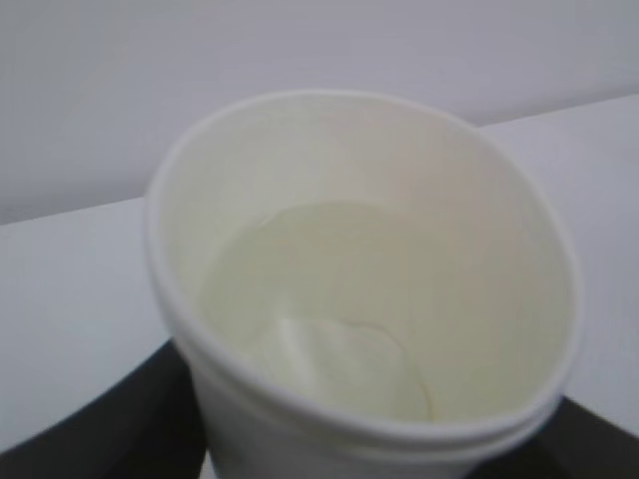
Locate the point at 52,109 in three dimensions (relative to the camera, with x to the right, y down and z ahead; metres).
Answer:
(-0.154, -0.066, 0.287)

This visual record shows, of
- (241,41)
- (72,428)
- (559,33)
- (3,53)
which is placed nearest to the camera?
(72,428)

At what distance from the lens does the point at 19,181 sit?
0.981 feet

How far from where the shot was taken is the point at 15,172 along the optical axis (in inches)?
11.63

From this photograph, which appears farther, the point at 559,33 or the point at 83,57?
the point at 559,33

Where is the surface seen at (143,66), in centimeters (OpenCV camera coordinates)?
(-10.6, -9.4, 29.7)

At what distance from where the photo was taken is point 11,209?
1.004 ft

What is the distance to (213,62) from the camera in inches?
12.38

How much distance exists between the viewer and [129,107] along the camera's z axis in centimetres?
30.5

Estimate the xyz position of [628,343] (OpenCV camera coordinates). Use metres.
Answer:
(0.150, 0.059, 0.241)

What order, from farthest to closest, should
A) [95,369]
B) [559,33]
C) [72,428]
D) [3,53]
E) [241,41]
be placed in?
[559,33]
[241,41]
[3,53]
[95,369]
[72,428]

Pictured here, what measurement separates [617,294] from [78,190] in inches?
12.86

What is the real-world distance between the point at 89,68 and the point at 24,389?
7.01 inches

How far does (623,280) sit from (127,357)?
26.3cm

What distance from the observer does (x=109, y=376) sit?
0.684ft

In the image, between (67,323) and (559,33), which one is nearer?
(67,323)

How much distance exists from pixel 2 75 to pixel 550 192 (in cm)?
35.0

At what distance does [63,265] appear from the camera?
0.261 m

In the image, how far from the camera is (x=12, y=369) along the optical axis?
0.686 ft

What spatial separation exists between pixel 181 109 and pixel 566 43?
1.179 ft

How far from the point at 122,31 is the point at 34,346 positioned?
6.96 inches

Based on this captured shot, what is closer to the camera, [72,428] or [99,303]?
[72,428]

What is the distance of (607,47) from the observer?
0.490 metres
